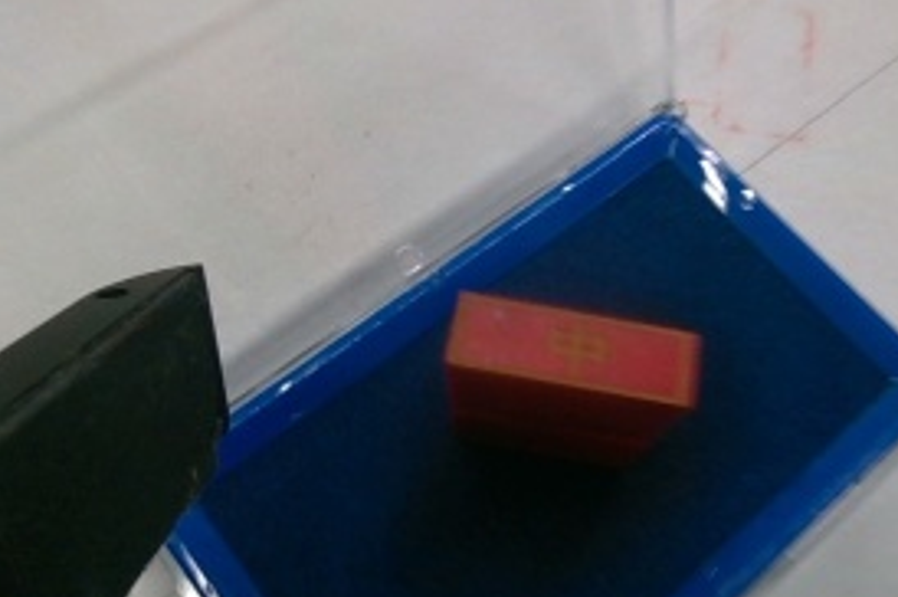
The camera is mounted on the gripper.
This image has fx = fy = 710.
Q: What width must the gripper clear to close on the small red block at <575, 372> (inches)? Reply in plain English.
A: A grasp on the small red block at <575, 372> requires a jaw opening of about 1.4 inches.
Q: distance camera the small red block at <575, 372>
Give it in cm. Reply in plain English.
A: The small red block at <575, 372> has a depth from the camera of 10.4 centimeters.
